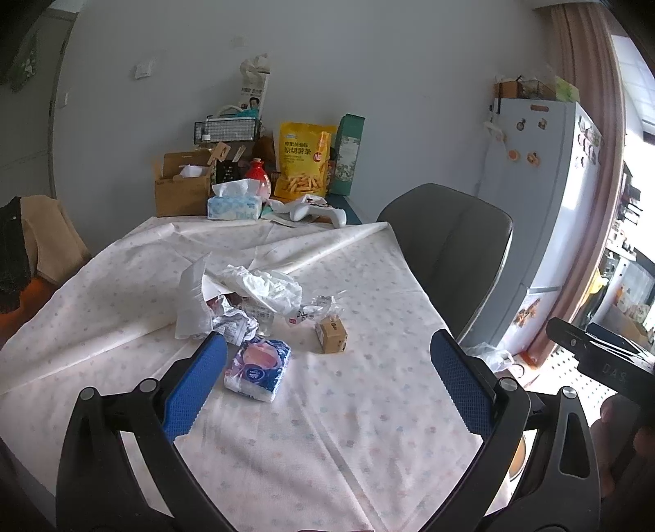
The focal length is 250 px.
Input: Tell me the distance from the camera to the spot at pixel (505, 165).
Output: 93.4 centimeters.
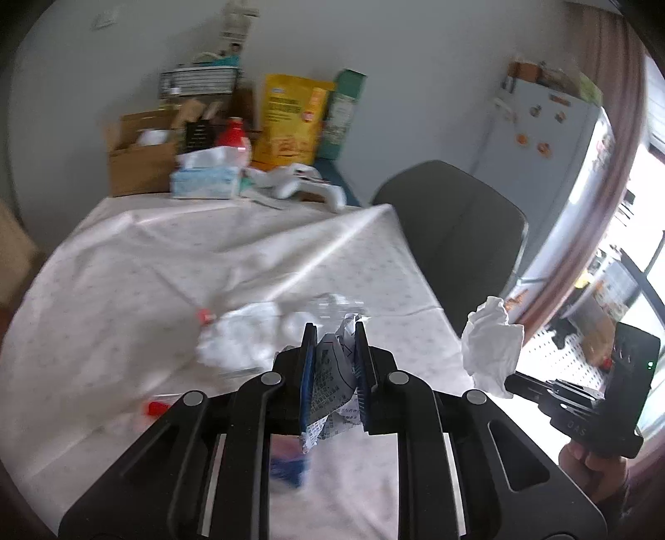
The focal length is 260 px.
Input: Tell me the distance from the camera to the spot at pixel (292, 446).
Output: 17.5 centimeters.
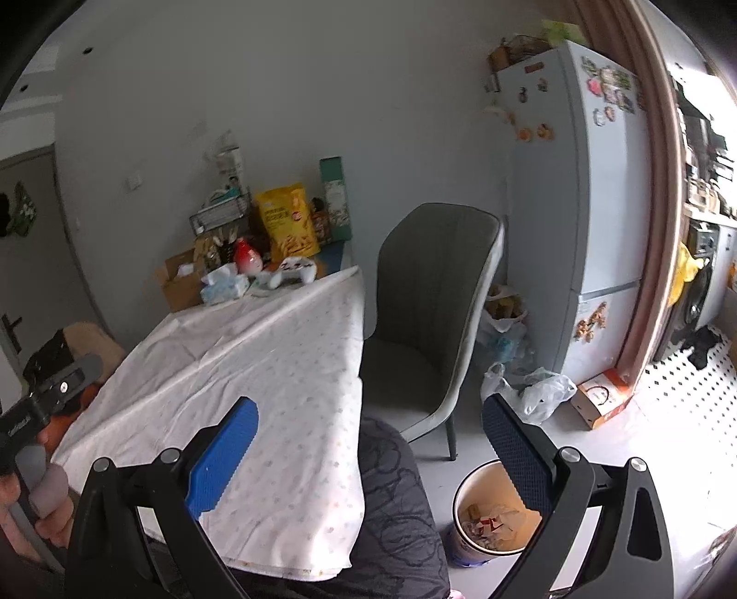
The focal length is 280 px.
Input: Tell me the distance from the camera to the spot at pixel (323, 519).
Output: 24.4 centimeters.
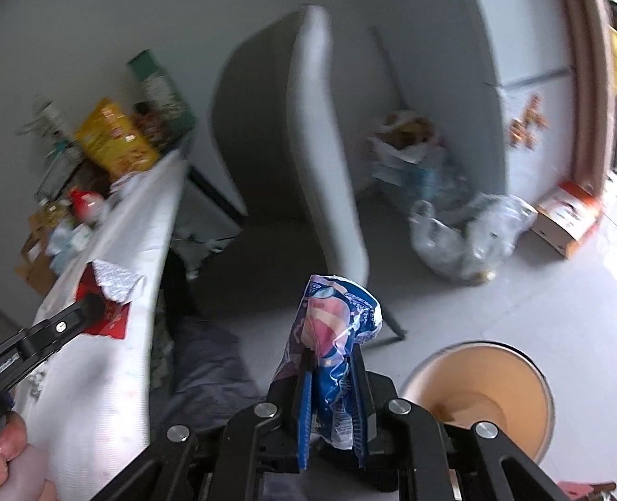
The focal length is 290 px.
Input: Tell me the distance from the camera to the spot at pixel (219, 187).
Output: 110.9 centimeters.
